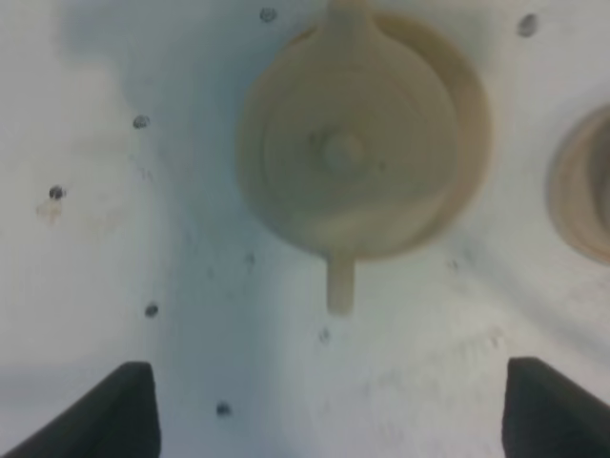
spatial distance the spot at pixel (574, 229) to the spot at pixel (536, 335) (cm): 5.3
spatial distance the spot at pixel (498, 195) to the spot at pixel (151, 272) (cm): 17.0
spatial distance the spot at pixel (206, 249) to the spot at pixel (187, 102) (cm): 7.0
